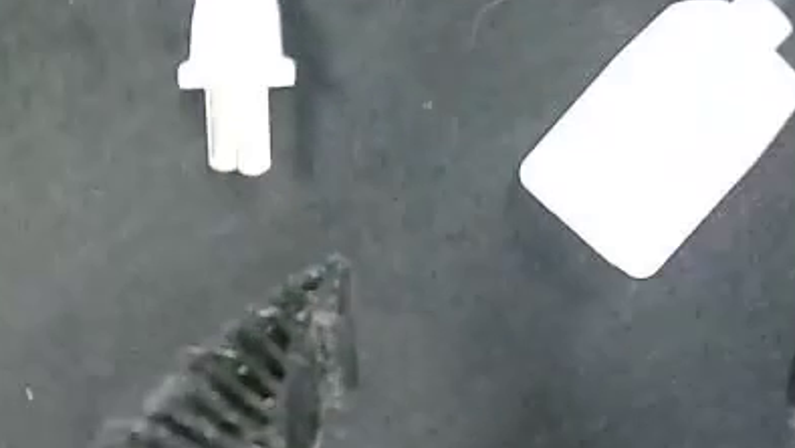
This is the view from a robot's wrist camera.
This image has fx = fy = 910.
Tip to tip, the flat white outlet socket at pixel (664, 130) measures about 6.2 cm.
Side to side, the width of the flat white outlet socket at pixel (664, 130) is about 3.4 cm.
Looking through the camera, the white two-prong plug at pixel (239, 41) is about 17.0 cm away.
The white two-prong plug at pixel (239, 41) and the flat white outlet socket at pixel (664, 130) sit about 8.2 cm from each other.
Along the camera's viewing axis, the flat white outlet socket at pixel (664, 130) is 17.5 cm out.
